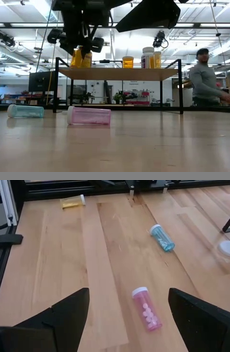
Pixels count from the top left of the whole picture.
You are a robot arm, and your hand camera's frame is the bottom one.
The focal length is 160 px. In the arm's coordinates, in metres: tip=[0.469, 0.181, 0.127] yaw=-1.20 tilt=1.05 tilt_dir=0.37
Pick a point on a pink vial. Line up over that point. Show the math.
Pink vial: pixel (146, 314)
Spot straight below the gripper: (124, 342)
Error right in the image ≈ 0.034 m
Error up in the image ≈ 0.038 m
Image right, in the arm's axes = (cos(yaw), sin(yaw)) = (cos(-1.20), sin(-1.20)) = (0.362, -0.932)
Image up, in the arm's axes = (-sin(yaw), cos(yaw)) = (0.932, 0.362)
Move = error right × image right + error up × image up = 0.034 × (0.362, -0.932) + 0.038 × (0.932, 0.362) = (0.048, -0.018) m
Goal = tip + move = (0.469, 0.181) + (0.048, -0.018) = (0.517, 0.163) m
Length of the move = √(0.048² + (-0.018)²) = 0.051 m
Lined up before moving (within 0.02 m)? 0.051 ≥ 0.02, so no
